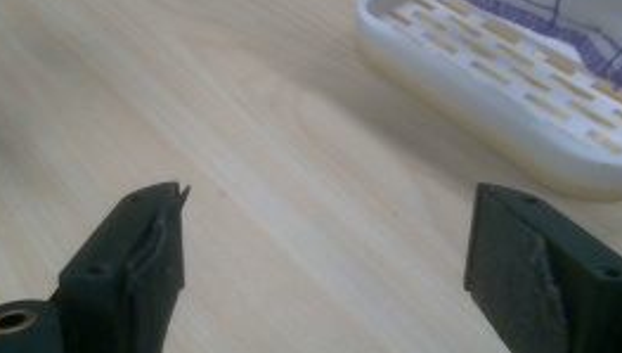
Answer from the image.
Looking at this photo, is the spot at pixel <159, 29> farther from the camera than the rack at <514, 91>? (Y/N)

Y

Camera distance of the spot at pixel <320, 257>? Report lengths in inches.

It's about 8.5 in away.

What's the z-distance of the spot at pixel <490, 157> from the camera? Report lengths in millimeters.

240 mm from the camera.

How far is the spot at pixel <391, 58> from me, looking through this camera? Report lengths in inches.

10.3 in.

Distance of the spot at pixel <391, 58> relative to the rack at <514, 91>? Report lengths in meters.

My estimate is 0.060 m.

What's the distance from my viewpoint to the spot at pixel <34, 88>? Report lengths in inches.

Roughly 11.4 in.

